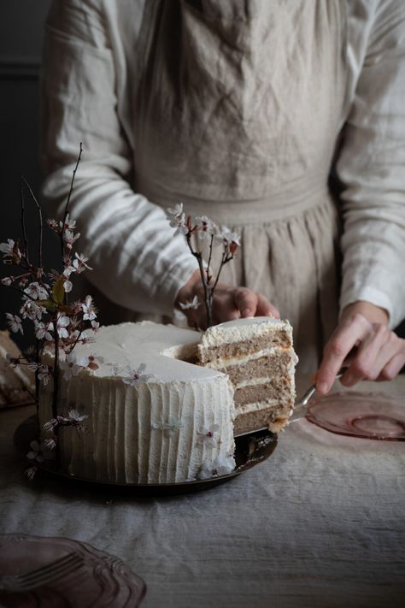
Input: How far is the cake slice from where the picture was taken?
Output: Roughly 1060 mm.
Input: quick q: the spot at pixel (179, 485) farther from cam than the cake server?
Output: No.
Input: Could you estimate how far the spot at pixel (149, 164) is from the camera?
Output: Roughly 1315 mm.
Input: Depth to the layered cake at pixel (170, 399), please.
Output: Roughly 921 mm.
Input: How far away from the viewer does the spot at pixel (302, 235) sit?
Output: Roughly 1336 mm.
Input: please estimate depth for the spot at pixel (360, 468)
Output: Roughly 995 mm.
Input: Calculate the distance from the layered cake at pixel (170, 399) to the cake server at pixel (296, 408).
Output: Roughly 219 mm.
